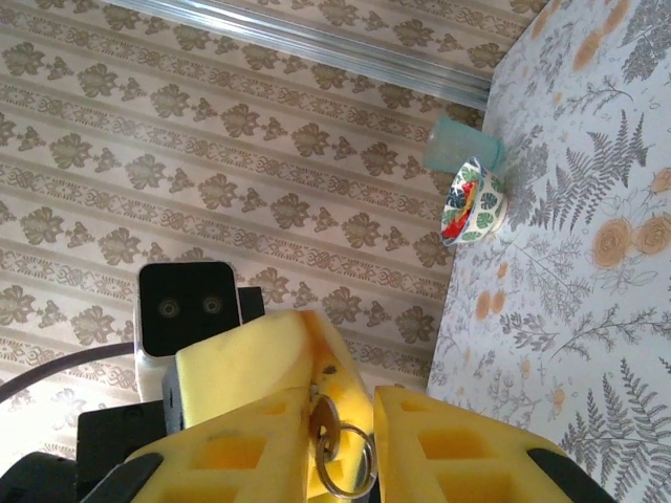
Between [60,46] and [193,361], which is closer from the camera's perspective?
[193,361]

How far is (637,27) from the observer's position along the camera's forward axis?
35.5cm

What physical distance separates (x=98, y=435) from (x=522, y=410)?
358 mm

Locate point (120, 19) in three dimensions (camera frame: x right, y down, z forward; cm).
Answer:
(-41.7, -44.3, 77.2)

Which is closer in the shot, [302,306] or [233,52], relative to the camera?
[302,306]

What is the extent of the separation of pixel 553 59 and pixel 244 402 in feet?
1.872

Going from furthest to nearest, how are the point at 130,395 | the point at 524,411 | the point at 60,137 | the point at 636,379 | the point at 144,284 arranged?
the point at 60,137 → the point at 130,395 → the point at 524,411 → the point at 636,379 → the point at 144,284

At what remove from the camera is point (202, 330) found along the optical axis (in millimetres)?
175

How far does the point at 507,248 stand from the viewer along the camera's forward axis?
49.3 centimetres

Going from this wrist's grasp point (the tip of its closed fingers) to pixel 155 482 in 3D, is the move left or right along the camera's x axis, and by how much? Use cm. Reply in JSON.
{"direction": "left", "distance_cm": 2.8}

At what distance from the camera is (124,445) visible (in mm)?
133

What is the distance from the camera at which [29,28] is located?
2.486ft

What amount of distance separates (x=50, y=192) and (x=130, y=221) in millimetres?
152

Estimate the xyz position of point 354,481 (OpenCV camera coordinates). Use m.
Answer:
(0.004, 0.058, 0.102)

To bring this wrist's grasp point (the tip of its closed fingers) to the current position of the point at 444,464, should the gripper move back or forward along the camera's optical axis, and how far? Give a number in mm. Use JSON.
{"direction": "back", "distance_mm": 33}

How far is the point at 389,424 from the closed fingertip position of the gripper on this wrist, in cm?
2.3

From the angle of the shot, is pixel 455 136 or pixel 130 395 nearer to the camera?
pixel 455 136

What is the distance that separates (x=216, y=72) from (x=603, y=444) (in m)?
0.797

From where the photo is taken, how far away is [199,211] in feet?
2.412

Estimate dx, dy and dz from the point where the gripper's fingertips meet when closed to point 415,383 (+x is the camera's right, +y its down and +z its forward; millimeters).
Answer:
(135, 198, 630)

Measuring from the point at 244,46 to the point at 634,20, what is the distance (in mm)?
638

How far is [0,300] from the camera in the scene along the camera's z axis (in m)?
0.692

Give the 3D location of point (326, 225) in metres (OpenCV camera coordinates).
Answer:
(-0.022, -0.046, 0.750)

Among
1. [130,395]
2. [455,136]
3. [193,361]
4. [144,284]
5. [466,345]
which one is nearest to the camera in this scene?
[193,361]

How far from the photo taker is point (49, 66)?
75.1 cm

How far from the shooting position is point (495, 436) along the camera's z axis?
2.66 inches

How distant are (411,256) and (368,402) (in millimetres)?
669
